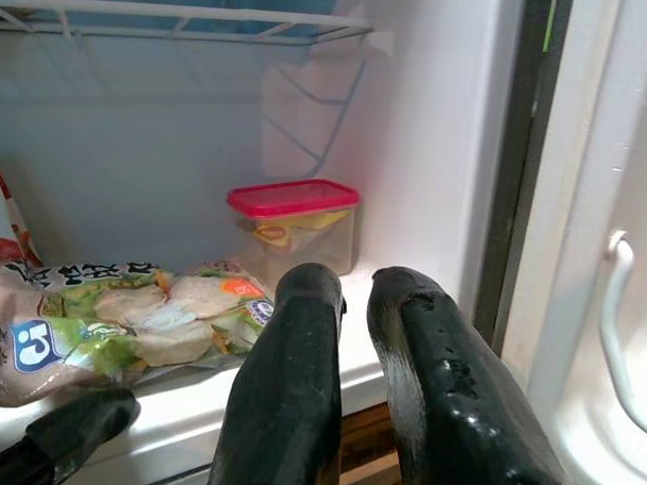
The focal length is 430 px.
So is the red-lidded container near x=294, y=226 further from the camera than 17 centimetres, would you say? Yes
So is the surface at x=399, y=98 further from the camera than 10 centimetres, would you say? Yes
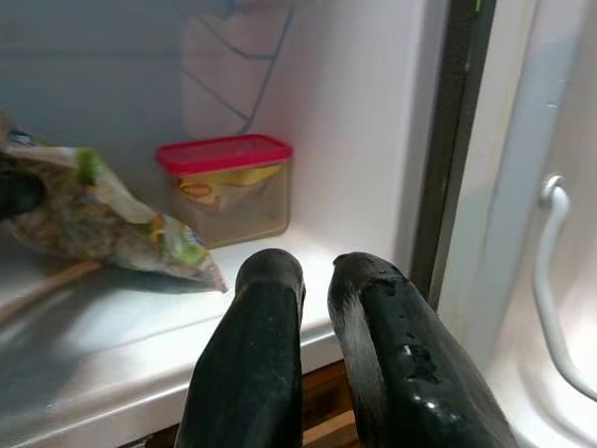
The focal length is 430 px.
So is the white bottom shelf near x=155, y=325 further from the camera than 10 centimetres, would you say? Yes
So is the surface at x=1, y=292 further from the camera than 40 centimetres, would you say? No
